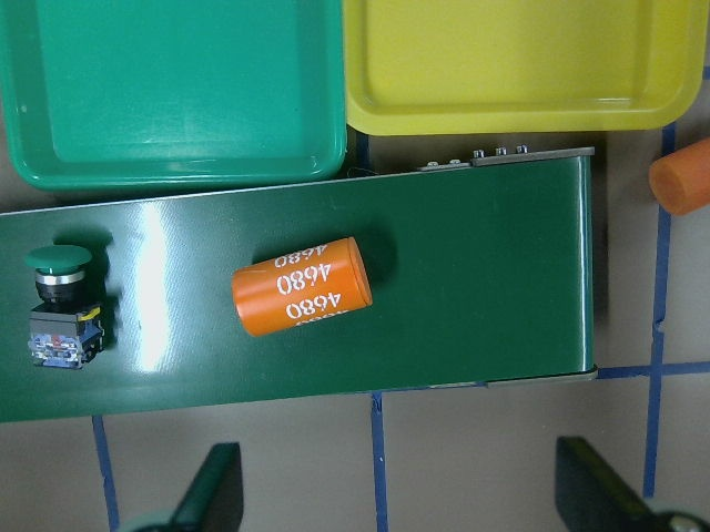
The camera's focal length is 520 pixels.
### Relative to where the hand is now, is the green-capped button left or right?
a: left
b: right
a

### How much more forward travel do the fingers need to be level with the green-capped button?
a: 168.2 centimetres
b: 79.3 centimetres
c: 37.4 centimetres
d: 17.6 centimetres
d

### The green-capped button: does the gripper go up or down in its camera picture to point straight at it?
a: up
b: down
a

